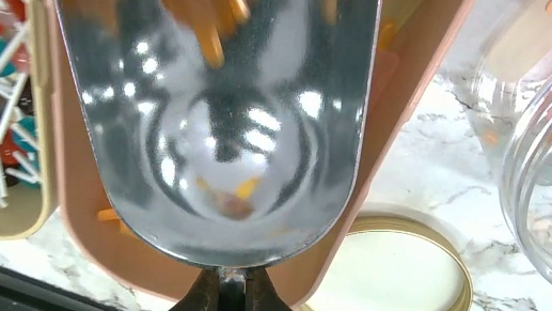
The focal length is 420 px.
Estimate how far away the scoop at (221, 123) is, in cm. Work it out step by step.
Actual span ≈ 6.4 cm
Endpoints: (87, 123), (363, 123)
Span in pixels = 363 - 87 = 276 px
Depth = focal length · actual span / span in pixels = 420 · 6.4 / 276 = 9.7 cm
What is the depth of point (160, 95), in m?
0.09
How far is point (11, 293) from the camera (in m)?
0.29
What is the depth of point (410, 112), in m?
0.11
